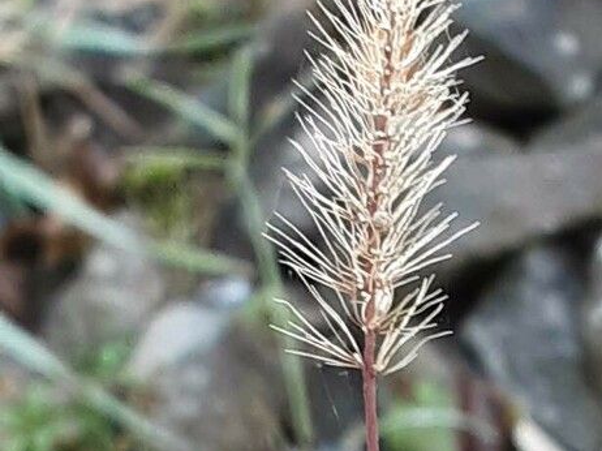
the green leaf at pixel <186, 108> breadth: 0.2 in.
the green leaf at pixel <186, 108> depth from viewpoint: 16.5 in.
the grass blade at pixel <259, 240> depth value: 15.9 in.
